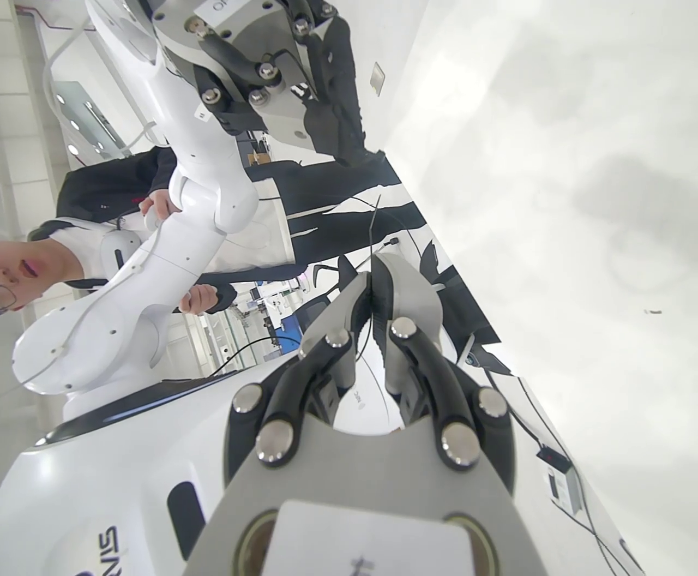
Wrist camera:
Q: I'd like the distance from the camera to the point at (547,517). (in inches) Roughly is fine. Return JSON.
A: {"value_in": 53}
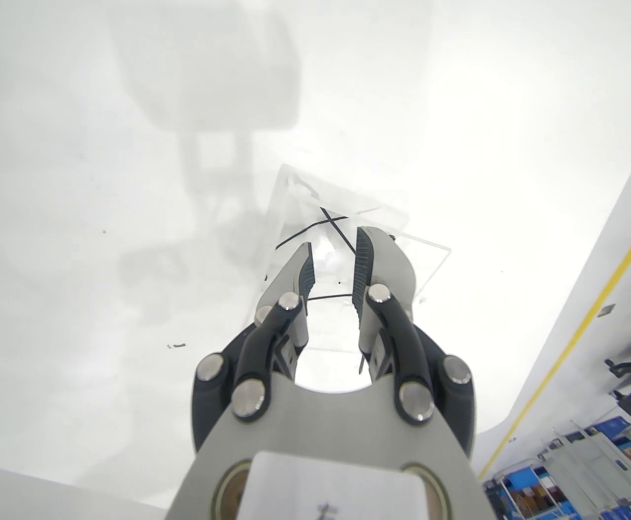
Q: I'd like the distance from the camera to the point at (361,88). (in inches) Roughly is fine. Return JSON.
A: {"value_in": 4}
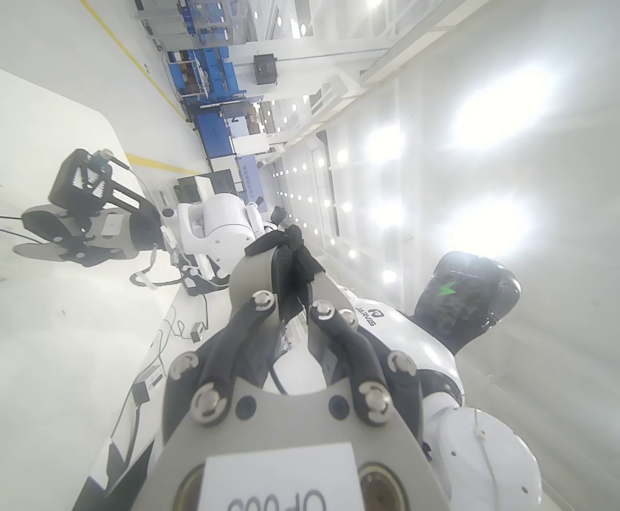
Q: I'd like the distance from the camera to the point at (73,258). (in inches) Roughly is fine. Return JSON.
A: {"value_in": 11}
